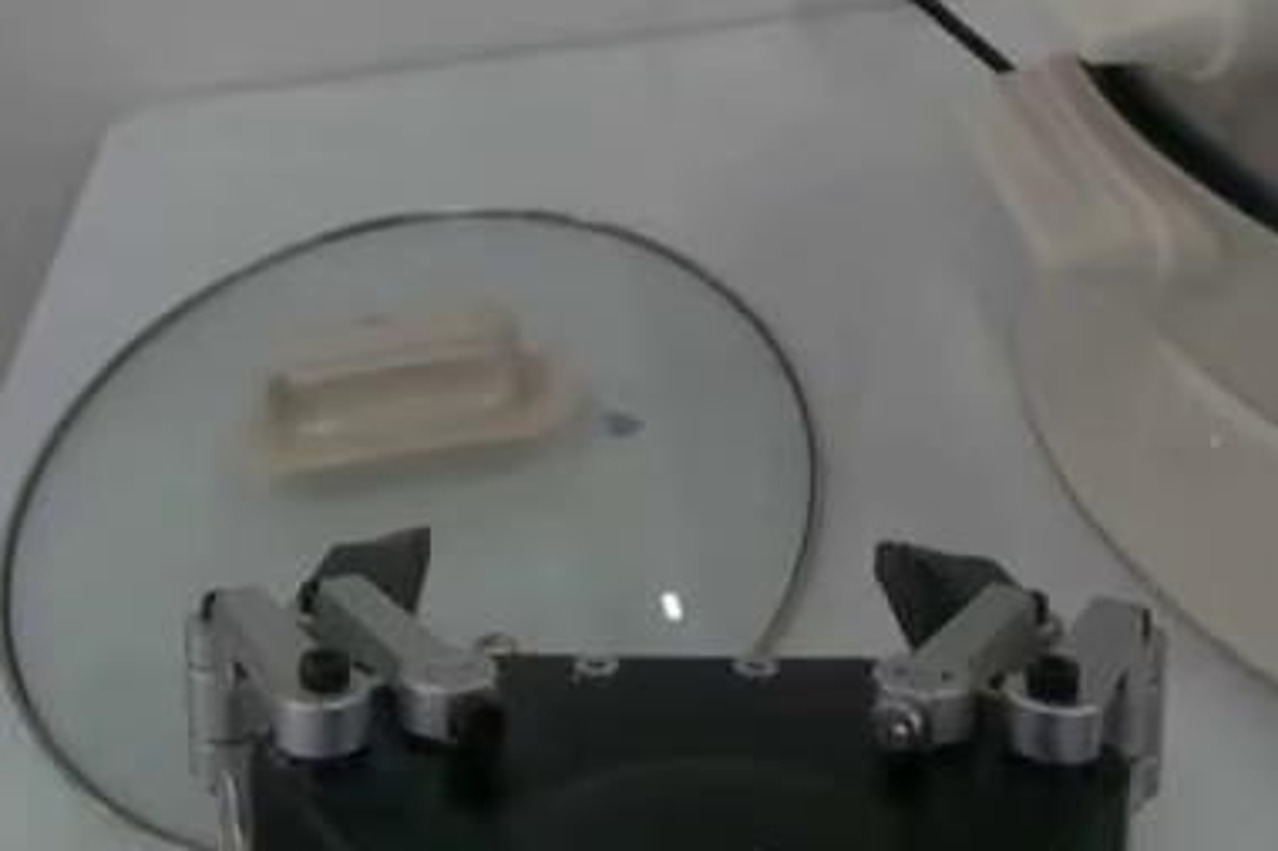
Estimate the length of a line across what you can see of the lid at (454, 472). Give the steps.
Physical span ≈ 28.2 cm
Edge pixels: (6, 638), (779, 353)
Span in pixels = √((779 − 6)² + (638 − 353)²) = 824 px
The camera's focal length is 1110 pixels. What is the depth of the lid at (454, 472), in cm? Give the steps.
Distance from the camera = focal length × physical span / span in pixels = 1110 × 28.2 / 824 = 38.0 cm
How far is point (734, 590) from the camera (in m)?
0.348
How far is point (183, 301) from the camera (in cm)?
47.0
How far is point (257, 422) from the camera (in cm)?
36.5
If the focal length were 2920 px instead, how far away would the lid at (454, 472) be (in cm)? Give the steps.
Distance from the camera = focal length × physical span / span in pixels = 2920 × 28.2 / 824 = 99.9 cm
